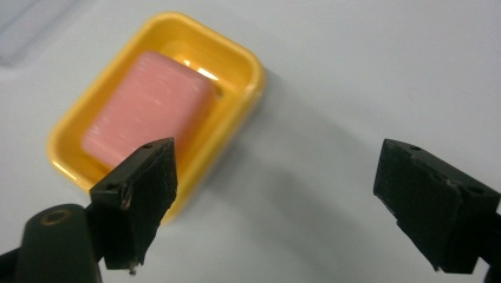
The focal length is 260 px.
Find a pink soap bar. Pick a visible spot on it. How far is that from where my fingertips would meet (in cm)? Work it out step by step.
Where the fingertips would meet: pixel (270, 156), depth: about 11.2 cm
Pink soap bar: pixel (154, 110), depth: about 15.2 cm
Forward = object depth - fingertip depth = 15.2 - 11.2 = 4.0 cm
Right of the fingertips: about -6.6 cm
Down from the fingertips: about -2.5 cm
Total distance = sqrt(forward^2 + right^2 + down^2) = sqrt(4.0^2 + (-6.6)^2 + (-2.5)^2) = 8.1 cm
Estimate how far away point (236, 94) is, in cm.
18.7
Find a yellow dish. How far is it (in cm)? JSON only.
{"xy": [173, 35], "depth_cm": 18.7}
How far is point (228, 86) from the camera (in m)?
0.189
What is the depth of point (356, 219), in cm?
17.5
